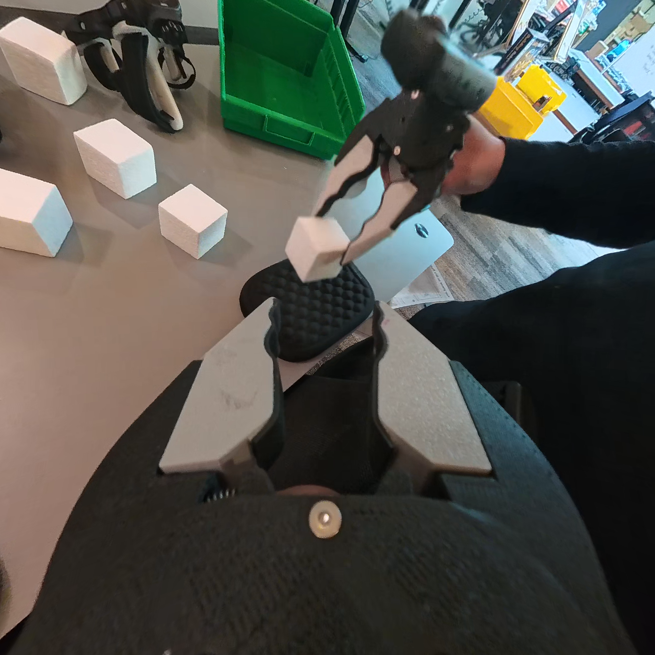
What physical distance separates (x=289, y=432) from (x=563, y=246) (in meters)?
3.802

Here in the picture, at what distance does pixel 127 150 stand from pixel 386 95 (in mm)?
3149

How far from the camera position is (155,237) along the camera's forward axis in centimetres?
31.6

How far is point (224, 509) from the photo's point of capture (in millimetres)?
51

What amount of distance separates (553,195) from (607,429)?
263mm

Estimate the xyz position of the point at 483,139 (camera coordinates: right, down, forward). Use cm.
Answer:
(15.4, -18.6, 27.2)

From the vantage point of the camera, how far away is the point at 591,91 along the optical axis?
8.755 feet

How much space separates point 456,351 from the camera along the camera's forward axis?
27.0 cm

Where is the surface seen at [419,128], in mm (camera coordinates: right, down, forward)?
(79, -172, 237)

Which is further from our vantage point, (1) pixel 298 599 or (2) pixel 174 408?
(2) pixel 174 408

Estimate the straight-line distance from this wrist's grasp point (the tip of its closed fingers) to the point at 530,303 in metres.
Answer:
0.207

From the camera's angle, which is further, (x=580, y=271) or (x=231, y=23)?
(x=231, y=23)

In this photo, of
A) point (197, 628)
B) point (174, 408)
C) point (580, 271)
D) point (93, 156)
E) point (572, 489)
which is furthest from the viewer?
point (93, 156)

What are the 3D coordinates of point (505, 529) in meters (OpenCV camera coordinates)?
(0.034, 0.038, 0.052)

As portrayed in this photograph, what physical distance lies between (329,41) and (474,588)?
0.780 meters

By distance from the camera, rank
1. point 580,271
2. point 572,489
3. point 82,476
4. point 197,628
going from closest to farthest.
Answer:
point 197,628 < point 572,489 < point 82,476 < point 580,271

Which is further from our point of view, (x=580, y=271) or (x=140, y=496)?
(x=580, y=271)

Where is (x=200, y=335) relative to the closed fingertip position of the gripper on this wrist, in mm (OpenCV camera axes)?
(-136, 23, 142)

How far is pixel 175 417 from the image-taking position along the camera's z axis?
2.87 inches

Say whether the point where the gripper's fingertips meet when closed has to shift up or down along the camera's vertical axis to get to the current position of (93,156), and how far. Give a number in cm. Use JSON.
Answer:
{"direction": "up", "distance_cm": 16.2}

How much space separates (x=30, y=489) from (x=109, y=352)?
110 mm

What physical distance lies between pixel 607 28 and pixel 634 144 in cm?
640.3

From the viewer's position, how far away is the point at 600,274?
222 mm

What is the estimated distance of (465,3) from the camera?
11.174ft

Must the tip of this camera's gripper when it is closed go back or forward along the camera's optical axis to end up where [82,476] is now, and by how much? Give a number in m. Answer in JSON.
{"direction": "forward", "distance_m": 0.063}

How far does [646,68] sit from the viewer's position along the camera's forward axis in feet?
11.350

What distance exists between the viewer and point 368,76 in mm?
2594
